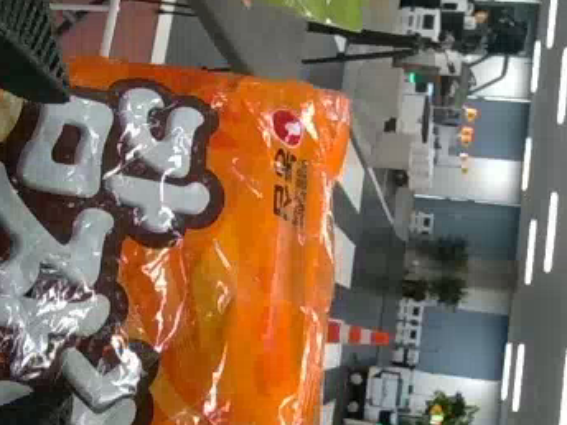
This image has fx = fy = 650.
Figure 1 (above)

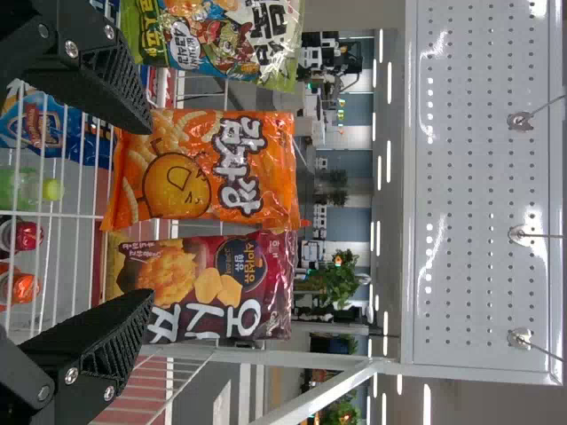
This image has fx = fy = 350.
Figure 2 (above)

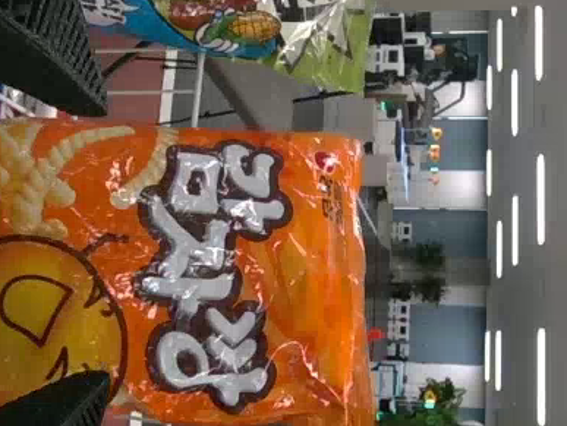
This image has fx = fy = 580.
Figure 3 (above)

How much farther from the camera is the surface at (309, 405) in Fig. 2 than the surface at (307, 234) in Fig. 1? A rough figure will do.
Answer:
123 mm
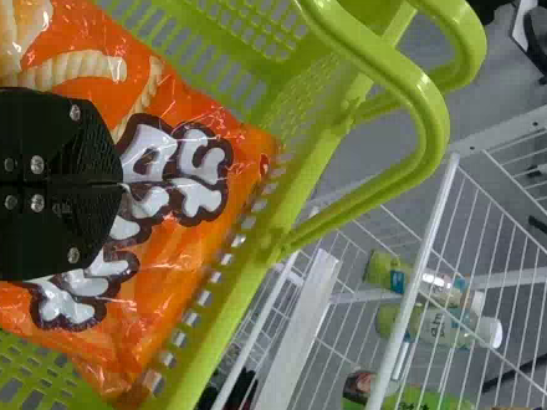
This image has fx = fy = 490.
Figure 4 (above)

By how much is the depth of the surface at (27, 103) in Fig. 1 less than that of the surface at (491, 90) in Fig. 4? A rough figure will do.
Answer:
1824 mm
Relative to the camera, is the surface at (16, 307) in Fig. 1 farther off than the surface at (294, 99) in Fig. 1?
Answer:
No
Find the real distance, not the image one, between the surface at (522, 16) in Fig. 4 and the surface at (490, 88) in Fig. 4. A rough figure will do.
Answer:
Around 571 mm
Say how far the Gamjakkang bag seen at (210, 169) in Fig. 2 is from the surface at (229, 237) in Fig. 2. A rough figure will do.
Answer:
Around 90 mm
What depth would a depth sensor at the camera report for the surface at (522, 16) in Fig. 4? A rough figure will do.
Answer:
Around 2270 mm
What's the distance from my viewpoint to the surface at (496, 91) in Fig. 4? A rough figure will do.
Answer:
Around 2028 mm
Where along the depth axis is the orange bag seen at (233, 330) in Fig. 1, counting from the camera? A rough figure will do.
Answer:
Around 188 mm
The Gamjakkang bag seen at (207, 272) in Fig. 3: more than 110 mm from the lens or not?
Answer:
Yes
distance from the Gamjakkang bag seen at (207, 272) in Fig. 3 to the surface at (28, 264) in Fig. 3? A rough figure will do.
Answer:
Around 72 mm
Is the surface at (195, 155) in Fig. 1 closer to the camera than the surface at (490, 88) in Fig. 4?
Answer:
Yes
